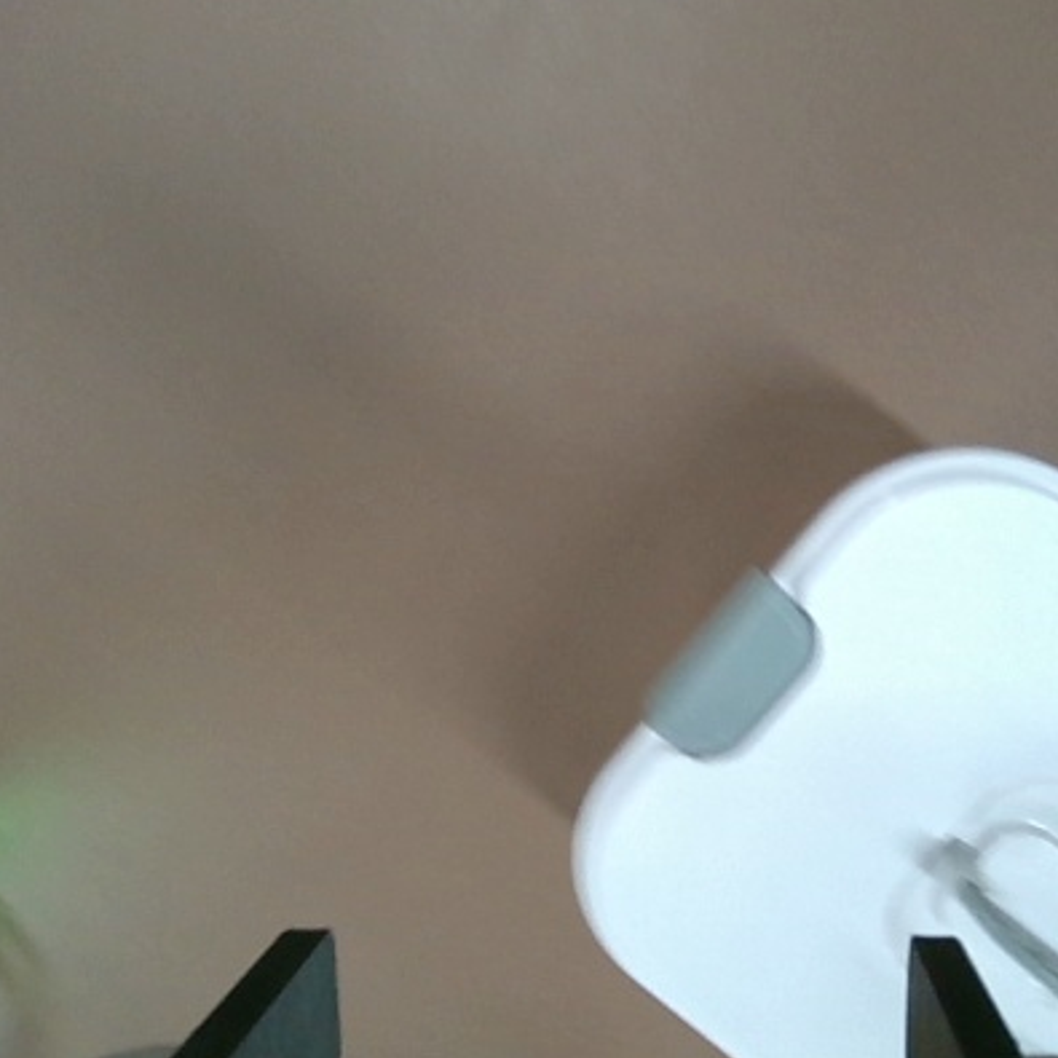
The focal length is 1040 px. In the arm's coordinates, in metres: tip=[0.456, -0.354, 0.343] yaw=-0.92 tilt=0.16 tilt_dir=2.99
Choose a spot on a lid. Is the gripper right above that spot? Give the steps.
Lid: pixel (984, 724)
Going straight down, the gripper lands at: (717, 683)
Gap right in the picture ~ 0.087 m
Gap up in the picture ~ -0.015 m
Picture right, in the arm's axes = (cos(yaw), sin(yaw)) = (cos(-0.92), sin(-0.92)) = (0.606, -0.796)
Picture up, in the arm's axes = (-sin(yaw), cos(yaw)) = (0.796, 0.606)
Move = gap right * picture right + gap up * picture up = 0.087 * (0.606, -0.796) + (-0.015) * (0.796, 0.606) = (0.041, -0.078) m
Goal = tip + move = (0.456, -0.354) + (0.041, -0.078) = (0.497, -0.432) m
Length of the move = sqrt(0.041**2 + (-0.078)**2) = 0.088 m
Lined up (within 0.02 m)? 0.088 >= 0.02, so no
